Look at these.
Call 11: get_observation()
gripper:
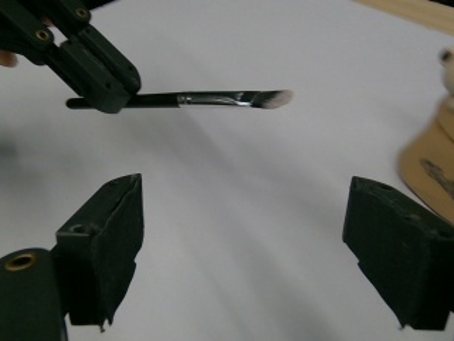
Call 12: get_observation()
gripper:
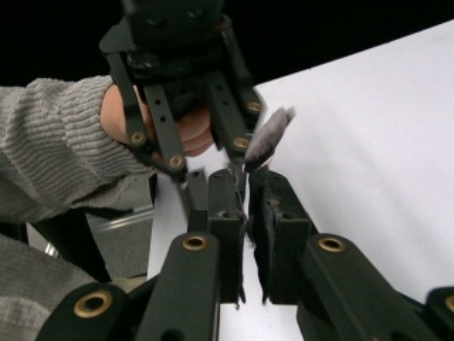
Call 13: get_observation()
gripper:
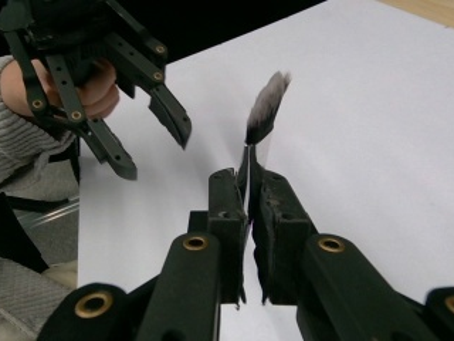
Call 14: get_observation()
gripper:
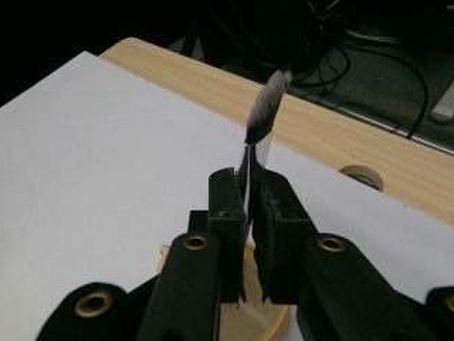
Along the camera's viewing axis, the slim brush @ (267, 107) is 8.9 centimetres out.
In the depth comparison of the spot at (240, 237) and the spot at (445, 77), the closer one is the spot at (240, 237).
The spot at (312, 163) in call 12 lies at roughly 33.4 centimetres from the camera.
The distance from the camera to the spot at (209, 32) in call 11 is 40.8 centimetres.
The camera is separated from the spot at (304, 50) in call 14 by 145.3 centimetres.
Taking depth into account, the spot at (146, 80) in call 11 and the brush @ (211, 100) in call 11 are 24.7 centimetres apart.
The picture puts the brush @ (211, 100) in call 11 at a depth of 13.9 centimetres.
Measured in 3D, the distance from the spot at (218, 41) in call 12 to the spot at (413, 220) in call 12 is 20.5 centimetres.
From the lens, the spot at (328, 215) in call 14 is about 30.6 centimetres away.
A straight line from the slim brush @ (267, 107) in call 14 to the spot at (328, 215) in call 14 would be 24.2 centimetres long.
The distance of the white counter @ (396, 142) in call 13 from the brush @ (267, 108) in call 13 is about 25.4 centimetres.
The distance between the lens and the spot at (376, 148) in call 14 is 37.3 centimetres.
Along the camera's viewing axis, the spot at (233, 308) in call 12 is 23.7 centimetres out.
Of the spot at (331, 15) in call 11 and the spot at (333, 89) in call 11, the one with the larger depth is the spot at (331, 15) in call 11.
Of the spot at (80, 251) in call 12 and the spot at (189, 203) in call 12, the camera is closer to the spot at (189, 203) in call 12.
